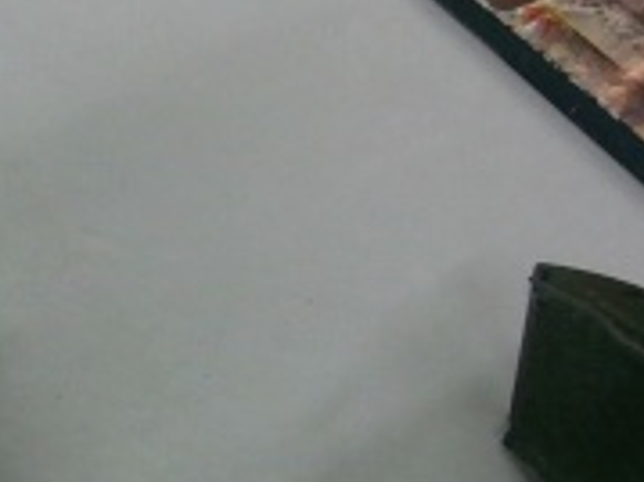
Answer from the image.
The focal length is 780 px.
As far as I can tell, pixel (433, 102) is 13.5cm from the camera.
Of the two, pixel (336, 52) and pixel (336, 260), the farther is pixel (336, 52).
The distance between the lens and pixel (537, 80) is 13.8cm.
The distance between the camera and pixel (232, 307) comes out to 11.0cm.
